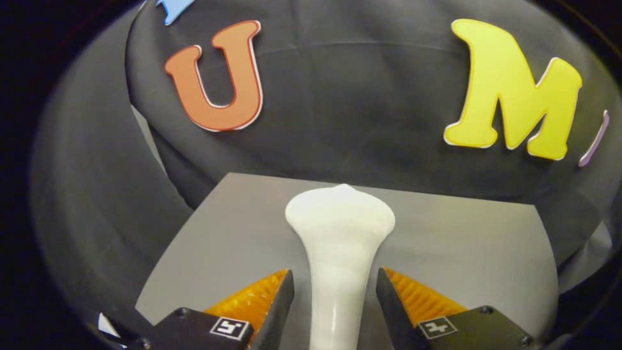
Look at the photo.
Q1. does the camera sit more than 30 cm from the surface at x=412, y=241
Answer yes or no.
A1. no

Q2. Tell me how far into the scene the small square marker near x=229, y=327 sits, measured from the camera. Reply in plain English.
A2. 5.4 cm.

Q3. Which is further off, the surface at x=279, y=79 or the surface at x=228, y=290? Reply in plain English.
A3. I think the surface at x=279, y=79.

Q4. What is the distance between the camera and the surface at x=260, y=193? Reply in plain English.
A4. Its depth is about 25.3 cm.

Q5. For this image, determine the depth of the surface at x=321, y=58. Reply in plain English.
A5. 29.9 cm from the camera.

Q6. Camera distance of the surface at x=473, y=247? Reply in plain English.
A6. About 13.1 cm.

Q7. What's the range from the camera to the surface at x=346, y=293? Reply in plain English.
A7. Roughly 12.1 cm.

